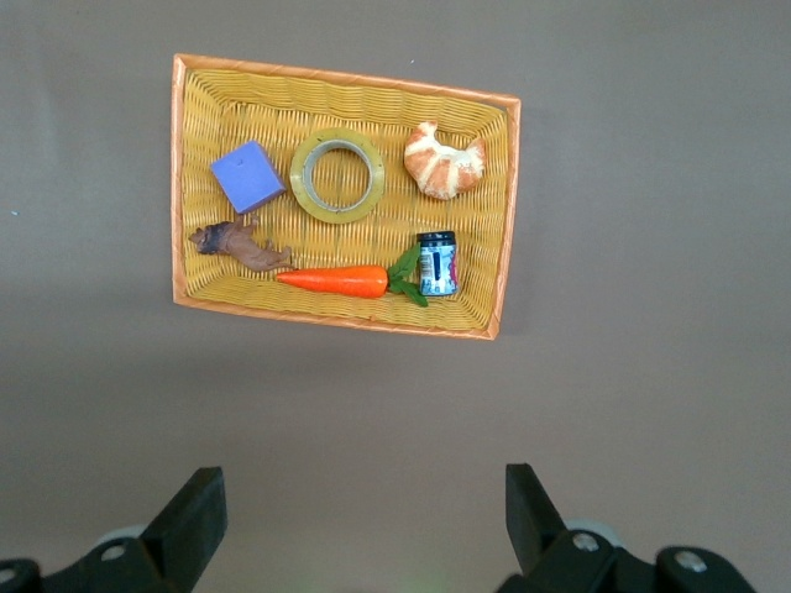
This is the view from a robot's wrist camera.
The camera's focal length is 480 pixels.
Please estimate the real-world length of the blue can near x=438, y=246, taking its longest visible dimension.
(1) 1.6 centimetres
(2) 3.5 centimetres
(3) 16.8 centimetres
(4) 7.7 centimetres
(4)
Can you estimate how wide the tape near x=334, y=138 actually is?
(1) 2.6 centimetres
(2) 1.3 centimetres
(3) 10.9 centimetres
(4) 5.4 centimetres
(3)
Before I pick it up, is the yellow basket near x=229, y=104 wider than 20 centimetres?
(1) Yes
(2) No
(1)
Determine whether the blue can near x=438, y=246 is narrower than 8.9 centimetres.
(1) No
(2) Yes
(2)
